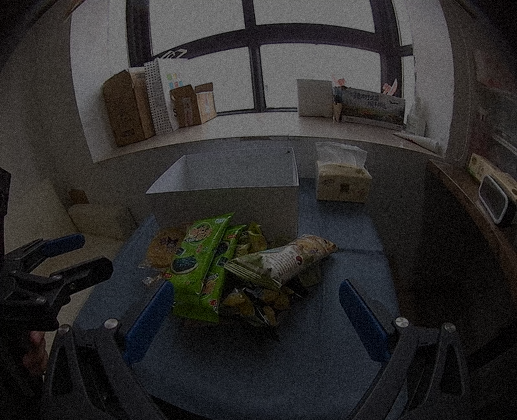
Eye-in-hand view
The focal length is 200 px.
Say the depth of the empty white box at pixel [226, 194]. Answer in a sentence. The camera sees the empty white box at pixel [226, 194] at a depth of 32.1 centimeters.
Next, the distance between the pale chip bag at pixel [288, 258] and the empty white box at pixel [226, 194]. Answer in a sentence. The straight-line distance between the pale chip bag at pixel [288, 258] and the empty white box at pixel [226, 194] is 15.3 centimeters.
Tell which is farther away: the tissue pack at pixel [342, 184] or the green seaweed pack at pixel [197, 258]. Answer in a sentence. Of the pair the tissue pack at pixel [342, 184] and the green seaweed pack at pixel [197, 258], the one farther out is the tissue pack.
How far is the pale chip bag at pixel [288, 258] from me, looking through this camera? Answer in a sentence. In camera coordinates, the pale chip bag at pixel [288, 258] has a depth of 23.1 centimeters.
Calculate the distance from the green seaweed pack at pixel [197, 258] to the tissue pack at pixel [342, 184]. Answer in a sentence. The actual distance between the green seaweed pack at pixel [197, 258] and the tissue pack at pixel [342, 184] is close to 36.1 centimeters.
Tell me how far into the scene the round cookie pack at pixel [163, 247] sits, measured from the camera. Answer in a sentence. Seen from the camera, the round cookie pack at pixel [163, 247] lies at a depth of 32.8 centimeters.
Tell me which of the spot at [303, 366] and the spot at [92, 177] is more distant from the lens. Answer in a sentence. When the spot at [303, 366] and the spot at [92, 177] are compared by camera distance, the farther is the spot at [92, 177].
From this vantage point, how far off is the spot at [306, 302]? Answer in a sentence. Looking through the camera, the spot at [306, 302] is about 27.2 centimeters away.
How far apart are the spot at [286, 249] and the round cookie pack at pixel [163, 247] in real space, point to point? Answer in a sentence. The real-world distance between the spot at [286, 249] and the round cookie pack at pixel [163, 247] is approximately 21.8 centimeters.
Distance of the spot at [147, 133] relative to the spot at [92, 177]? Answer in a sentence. The vector from the spot at [92, 177] to the spot at [147, 133] has a length of 37.9 centimeters.
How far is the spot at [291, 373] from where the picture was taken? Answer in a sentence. Measured from the camera, the spot at [291, 373] is 19.3 centimeters away.
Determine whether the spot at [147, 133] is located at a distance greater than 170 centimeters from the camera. no
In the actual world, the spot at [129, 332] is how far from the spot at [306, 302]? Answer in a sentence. Measured in 3D, the distance from the spot at [129, 332] to the spot at [306, 302] is 25.8 centimeters.
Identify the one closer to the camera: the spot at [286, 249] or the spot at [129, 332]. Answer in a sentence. The spot at [286, 249] and the spot at [129, 332] differ in depth, and the closer of them is the spot at [129, 332].
